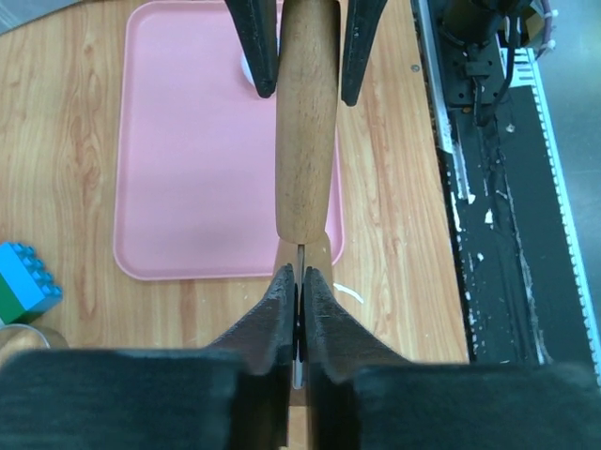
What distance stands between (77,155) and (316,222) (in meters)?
0.356

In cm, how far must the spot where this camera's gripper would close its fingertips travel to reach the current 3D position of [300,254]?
1.0

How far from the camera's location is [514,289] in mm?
405

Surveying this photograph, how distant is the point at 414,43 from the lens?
0.467m

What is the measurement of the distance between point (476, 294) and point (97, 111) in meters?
0.435

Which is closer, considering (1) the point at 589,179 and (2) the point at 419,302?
(2) the point at 419,302

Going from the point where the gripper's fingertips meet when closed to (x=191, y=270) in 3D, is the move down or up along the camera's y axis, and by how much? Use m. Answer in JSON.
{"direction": "down", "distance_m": 0.025}

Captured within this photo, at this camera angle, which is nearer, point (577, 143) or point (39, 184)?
point (39, 184)

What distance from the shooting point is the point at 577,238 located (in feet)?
1.377

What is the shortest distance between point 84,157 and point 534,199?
47.1 cm

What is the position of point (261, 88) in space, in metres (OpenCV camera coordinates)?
(-0.014, -0.051, 0.151)

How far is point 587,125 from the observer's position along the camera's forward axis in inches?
17.79

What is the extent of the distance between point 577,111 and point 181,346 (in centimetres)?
49.7

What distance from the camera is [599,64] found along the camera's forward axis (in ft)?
1.549

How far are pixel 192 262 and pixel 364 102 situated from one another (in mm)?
250

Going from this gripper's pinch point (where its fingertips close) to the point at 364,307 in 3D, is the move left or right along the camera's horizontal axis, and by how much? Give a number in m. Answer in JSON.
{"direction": "right", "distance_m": 0.063}

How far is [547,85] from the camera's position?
461 mm

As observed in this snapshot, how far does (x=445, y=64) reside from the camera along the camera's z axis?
0.454m

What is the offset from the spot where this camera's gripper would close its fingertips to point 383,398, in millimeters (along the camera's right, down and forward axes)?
(8, -3, -113)

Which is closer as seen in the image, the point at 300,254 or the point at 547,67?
the point at 300,254

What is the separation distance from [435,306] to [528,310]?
94 mm

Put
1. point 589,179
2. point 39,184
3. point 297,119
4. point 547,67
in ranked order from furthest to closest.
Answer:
point 547,67, point 589,179, point 39,184, point 297,119

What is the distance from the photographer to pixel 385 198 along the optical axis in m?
0.421

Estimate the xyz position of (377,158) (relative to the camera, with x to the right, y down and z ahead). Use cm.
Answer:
(8.2, -7.0, 43.1)

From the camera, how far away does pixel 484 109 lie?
0.445 m

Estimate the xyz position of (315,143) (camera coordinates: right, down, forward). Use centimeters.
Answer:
(0.5, -2.9, 14.7)

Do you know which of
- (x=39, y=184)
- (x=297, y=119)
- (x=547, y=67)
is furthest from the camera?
(x=547, y=67)
